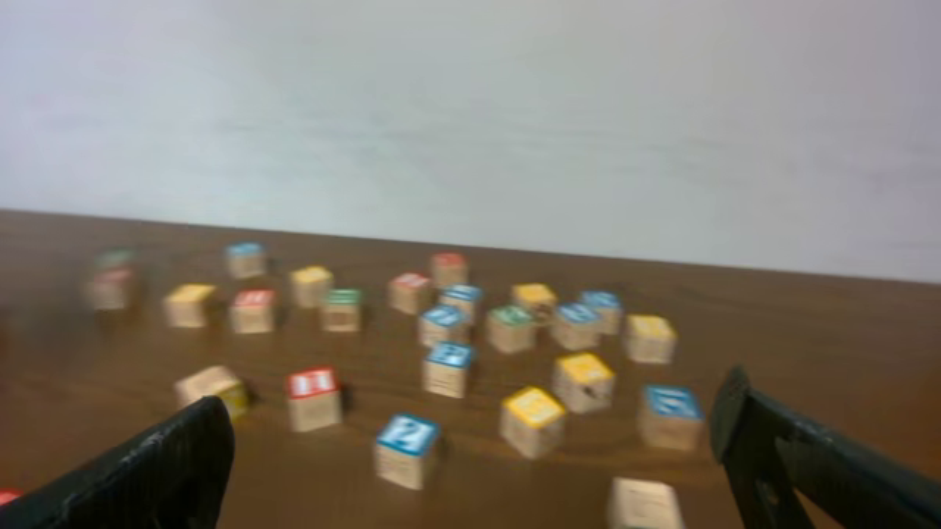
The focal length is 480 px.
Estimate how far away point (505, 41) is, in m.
0.52
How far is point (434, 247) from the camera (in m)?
0.63
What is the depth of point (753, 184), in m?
0.54
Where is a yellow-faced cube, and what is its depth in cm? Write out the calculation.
Pixel: (534, 413)
Edges: (507, 397), (556, 446)
Span in pixels = sqrt((556 - 507)^2 + (446 - 397)^2) = 69 px
Actual span ≈ 4.7 cm
Depth = focal length * actual span / span in pixels = 480 * 4.7 / 69 = 32.7 cm
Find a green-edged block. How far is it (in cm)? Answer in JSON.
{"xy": [344, 296], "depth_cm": 45.3}
